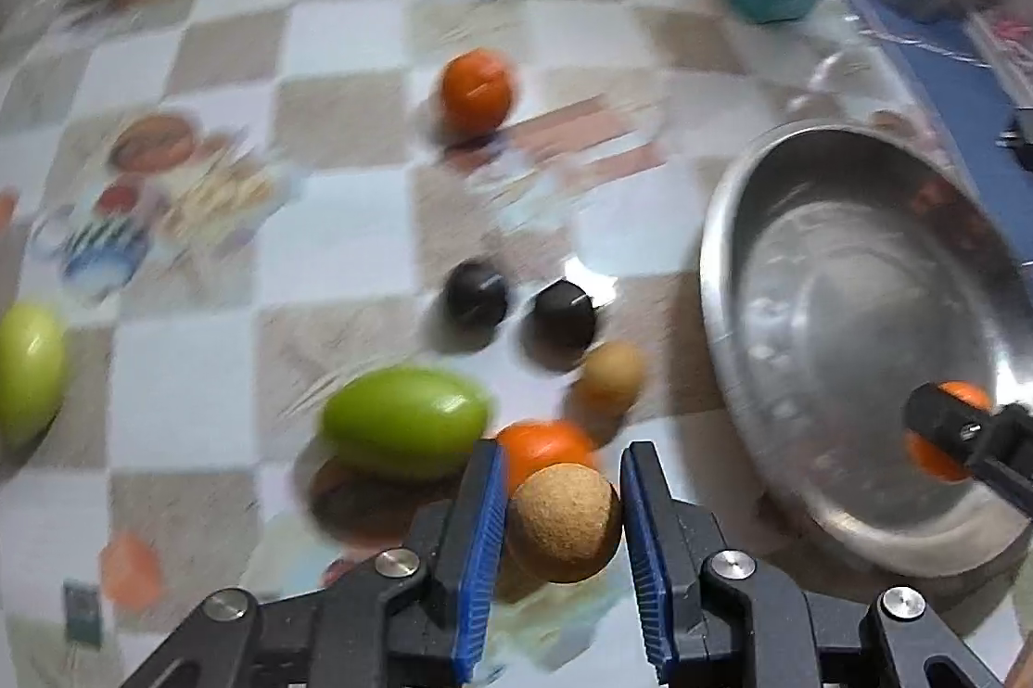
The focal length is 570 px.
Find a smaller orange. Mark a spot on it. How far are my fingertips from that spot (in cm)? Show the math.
Where the fingertips would meet: at (555, 454), depth ≈ 13.1 cm
Smaller orange: at (478, 90), depth ≈ 22.9 cm
Forward = object depth - fingertip depth = 22.9 - 13.1 = 9.8 cm
Right of the fingertips ≈ -3.3 cm
Down from the fingertips ≈ -12.7 cm
Straight-line distance = √(forward² + right² + down²) = √(9.8² + (-3.3)² + (-12.7)²) = 16.4 cm
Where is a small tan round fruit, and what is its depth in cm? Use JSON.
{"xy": [565, 509], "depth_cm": 10.7}
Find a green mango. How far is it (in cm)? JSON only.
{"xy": [400, 421], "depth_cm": 16.5}
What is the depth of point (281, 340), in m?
0.198
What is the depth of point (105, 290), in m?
0.188
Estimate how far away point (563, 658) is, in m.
0.170
